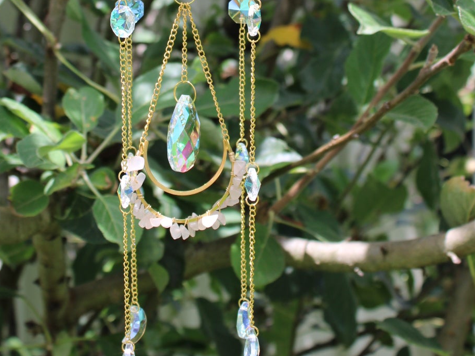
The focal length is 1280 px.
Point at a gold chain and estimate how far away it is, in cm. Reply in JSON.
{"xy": [207, 73], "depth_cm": 68.4}
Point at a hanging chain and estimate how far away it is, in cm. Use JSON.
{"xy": [126, 275], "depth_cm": 65.7}
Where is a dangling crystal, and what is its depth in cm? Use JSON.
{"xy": [183, 134], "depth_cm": 63.4}
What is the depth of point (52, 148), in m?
0.660
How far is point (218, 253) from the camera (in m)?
0.789
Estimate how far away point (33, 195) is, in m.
0.678
